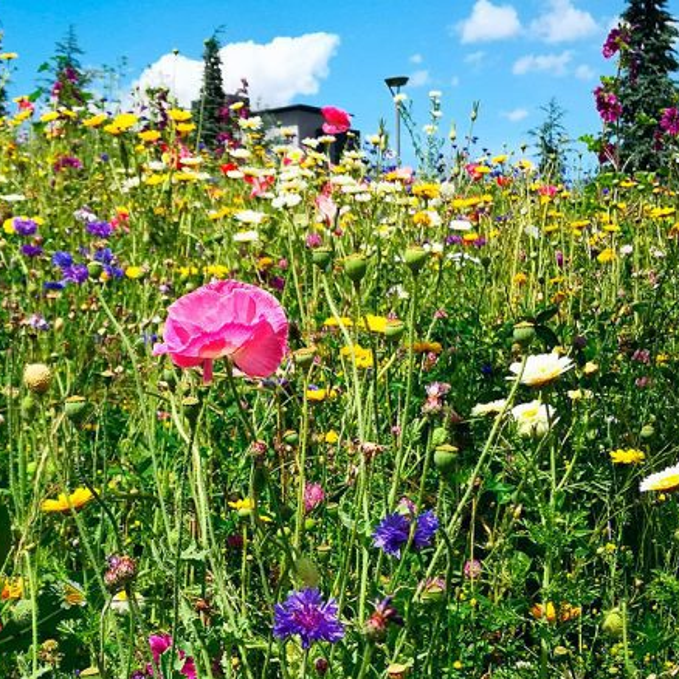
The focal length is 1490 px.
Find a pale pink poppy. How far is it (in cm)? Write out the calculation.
Position in the image: (227, 329)
Edges: (163, 329), (287, 330)
Span in pixels = √((287 − 163)² + (330 − 329)²) = 124 px
Real span ≈ 8.4 cm
Depth = focal length × real span ÷ span in pixels = 1490 × 8.4 ÷ 124 = 100.9 cm
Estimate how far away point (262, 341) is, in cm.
100.9
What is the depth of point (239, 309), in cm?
99.8
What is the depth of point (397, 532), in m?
1.003
